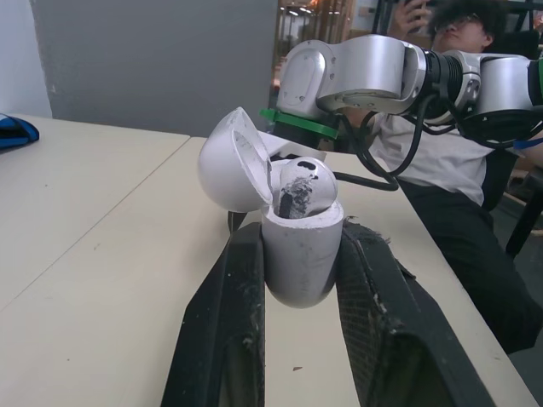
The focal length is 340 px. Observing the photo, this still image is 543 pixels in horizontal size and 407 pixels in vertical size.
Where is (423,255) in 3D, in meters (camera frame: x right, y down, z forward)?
(0.168, 0.058, 0.370)

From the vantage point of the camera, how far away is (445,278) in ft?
1.109

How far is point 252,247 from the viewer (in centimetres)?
7.9

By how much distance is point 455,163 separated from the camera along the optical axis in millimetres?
973

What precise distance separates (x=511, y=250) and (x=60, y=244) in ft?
3.660

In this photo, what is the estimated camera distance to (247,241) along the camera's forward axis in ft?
0.266

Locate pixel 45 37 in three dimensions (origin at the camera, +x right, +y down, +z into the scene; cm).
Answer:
(-50.9, -37.6, 75.1)

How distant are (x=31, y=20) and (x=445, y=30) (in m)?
1.041

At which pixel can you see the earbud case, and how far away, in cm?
(301,255), 7.9 cm

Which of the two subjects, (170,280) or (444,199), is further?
(444,199)

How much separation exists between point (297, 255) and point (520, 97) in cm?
30.6

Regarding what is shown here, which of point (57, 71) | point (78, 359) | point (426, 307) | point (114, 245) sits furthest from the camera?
point (57, 71)

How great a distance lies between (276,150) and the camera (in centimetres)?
30.2

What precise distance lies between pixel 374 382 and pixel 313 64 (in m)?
0.281

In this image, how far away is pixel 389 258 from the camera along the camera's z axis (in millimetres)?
73

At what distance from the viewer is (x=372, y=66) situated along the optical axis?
0.271 m

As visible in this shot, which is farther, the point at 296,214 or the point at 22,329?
the point at 22,329

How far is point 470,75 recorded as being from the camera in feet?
0.949

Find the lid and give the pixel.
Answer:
[226,162]
